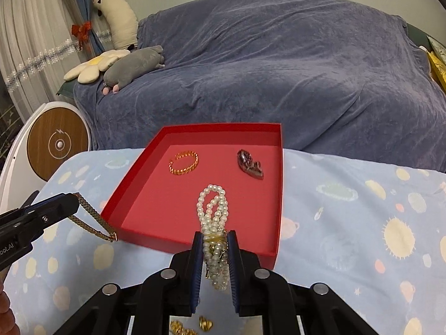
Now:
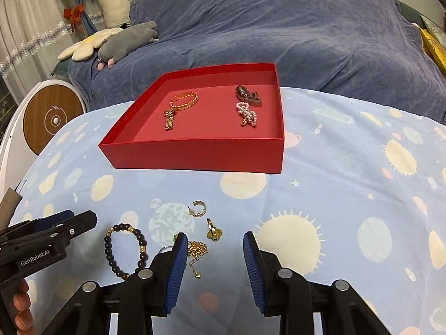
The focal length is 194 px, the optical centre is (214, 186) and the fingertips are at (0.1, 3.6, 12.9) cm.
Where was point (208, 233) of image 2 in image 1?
[200, 324]
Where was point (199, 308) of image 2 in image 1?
out of view
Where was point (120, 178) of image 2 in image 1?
[120, 251]
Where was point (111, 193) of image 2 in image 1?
[112, 265]
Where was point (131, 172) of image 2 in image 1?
[131, 247]
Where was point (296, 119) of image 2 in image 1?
[297, 201]
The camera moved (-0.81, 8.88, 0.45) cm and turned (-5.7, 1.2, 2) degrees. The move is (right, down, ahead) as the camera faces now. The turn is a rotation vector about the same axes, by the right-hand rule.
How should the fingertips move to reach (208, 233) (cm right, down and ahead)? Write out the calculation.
Same point in image 1: (200, 324)
Lens distortion: too large to triangulate
Estimated depth ≈ 18.3 cm
Right of the camera = (x − centre x) × depth / focal length = (208 − 214) × 18.3 / 194 = -0.6 cm
Down from the camera = (y − centre y) × depth / focal length = (233 − 186) × 18.3 / 194 = 4.4 cm
From the fingertips = (right, down, depth) − fingertips = (-0.6, 4.4, 18.3) − (0.1, 3.6, 12.9) = (-0.7, 0.8, 5.4) cm
Would the fingertips close on that exact spot? no
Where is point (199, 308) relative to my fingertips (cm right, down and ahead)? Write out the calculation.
Same point in image 1: out of view, so can't triangulate
Estimated depth ≈ 14.1 cm
Right of the camera ≈ -1.3 cm
Down from the camera ≈ 10.3 cm
From the fingertips = (right, down, depth) − fingertips = (-1.3, 10.3, 14.1) − (0.1, 3.6, 12.9) = (-1.4, 6.7, 1.2) cm
Would the fingertips close on that exact spot? no
